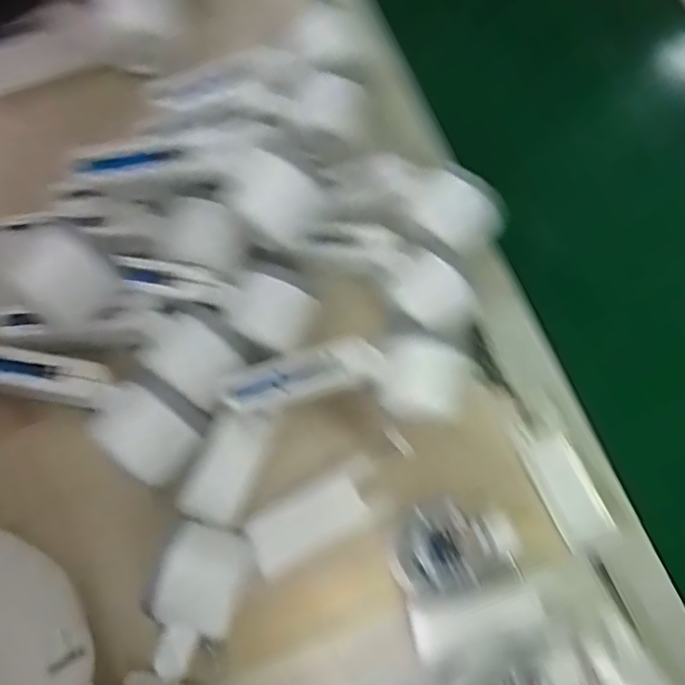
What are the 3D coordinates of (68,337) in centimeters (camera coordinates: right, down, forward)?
(-17.9, -0.3, 38.8)

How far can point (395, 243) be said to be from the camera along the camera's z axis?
42.4 centimetres

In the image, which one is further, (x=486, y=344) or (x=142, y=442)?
(x=486, y=344)

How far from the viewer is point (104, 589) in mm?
393

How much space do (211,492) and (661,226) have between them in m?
0.476

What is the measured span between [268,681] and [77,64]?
0.464 m

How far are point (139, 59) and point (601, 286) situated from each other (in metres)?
0.473

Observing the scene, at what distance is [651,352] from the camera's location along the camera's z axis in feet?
1.978

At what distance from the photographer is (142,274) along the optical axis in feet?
1.307

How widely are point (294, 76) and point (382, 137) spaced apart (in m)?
0.081

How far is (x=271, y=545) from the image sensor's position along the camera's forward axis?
394mm

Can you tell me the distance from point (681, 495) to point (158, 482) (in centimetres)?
50.7

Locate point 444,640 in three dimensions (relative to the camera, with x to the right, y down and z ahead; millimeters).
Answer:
(67, 194, 386)

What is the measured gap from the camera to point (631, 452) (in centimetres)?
61.5

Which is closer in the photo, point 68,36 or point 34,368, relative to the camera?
point 34,368

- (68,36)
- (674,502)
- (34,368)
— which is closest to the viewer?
(34,368)

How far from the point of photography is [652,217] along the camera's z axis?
0.562 m

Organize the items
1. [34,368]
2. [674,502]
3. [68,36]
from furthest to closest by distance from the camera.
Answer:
[674,502]
[68,36]
[34,368]

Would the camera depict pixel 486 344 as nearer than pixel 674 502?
Yes

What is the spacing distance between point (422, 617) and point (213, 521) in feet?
0.496

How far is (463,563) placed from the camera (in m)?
0.367

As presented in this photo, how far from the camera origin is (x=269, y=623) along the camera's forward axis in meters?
0.391

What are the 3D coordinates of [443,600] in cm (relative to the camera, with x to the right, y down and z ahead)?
(6.6, 17.0, 39.0)
